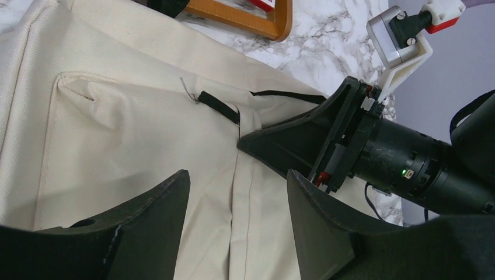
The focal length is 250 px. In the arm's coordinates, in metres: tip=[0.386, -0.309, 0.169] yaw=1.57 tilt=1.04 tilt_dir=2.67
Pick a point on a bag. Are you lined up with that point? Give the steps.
Bag: pixel (105, 125)
Going straight down, the gripper lands at: (181, 165)
Gap right in the picture ≈ -0.056 m
Gap up in the picture ≈ 0.032 m
Picture right, in the arm's axes = (cos(yaw), sin(yaw)) = (cos(1.57), sin(1.57)) = (0.001, 1.000)
Picture up, in the arm's axes = (-sin(yaw), cos(yaw)) = (-1.000, 0.001)
Move = gap right × picture right + gap up × picture up = -0.056 × (0.001, 1.000) + 0.032 × (-1.000, 0.001) = (-0.032, -0.056) m
New position = tip + move = (0.386, -0.309) + (-0.032, -0.056) = (0.354, -0.365) m
Length of the move = √((-0.032)² + (-0.056)²) = 0.064 m
Lined up (within 0.02 m)? 0.064 ≥ 0.02, so no
